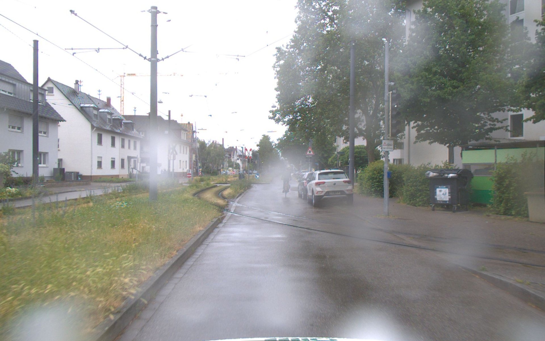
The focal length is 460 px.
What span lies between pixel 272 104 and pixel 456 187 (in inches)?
1434

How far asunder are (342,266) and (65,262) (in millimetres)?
4087

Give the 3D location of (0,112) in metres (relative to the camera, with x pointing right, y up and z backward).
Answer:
(-21.67, 4.12, -35.94)

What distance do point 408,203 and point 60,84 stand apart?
50.4m

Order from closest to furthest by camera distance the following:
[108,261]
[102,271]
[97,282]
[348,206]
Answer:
[97,282], [102,271], [108,261], [348,206]

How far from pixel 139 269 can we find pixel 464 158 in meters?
15.7

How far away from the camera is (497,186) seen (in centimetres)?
1442

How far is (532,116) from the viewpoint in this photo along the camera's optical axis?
15057 millimetres

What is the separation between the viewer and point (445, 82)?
1836 centimetres

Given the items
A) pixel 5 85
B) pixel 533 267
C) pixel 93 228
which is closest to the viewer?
pixel 533 267

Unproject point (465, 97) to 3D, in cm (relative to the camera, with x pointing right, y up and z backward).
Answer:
(854, 302, -2075)

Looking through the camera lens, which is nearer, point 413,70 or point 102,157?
point 413,70

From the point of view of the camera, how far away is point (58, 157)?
45.8 meters

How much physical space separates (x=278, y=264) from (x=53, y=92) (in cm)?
5448

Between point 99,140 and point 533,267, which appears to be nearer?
point 533,267

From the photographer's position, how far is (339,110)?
127 ft

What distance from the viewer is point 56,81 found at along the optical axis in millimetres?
54829

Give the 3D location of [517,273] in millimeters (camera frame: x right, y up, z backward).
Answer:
(3396, -1425, -6485)

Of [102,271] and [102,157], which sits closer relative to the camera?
[102,271]

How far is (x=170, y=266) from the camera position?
666cm

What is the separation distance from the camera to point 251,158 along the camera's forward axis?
5610cm

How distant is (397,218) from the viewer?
1408cm

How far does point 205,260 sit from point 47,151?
41.3 m
